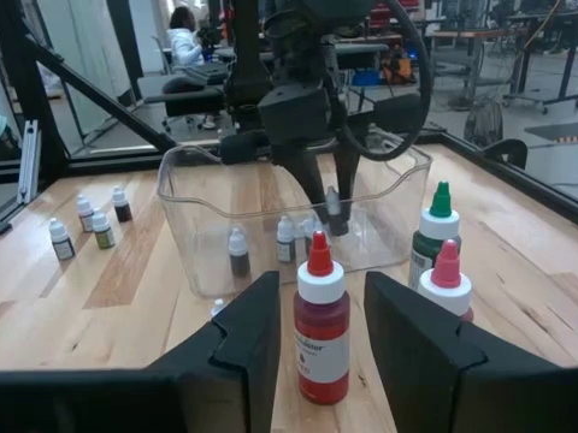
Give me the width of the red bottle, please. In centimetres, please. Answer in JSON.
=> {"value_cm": 3.1}
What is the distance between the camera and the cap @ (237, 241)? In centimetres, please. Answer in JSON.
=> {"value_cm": 32.0}
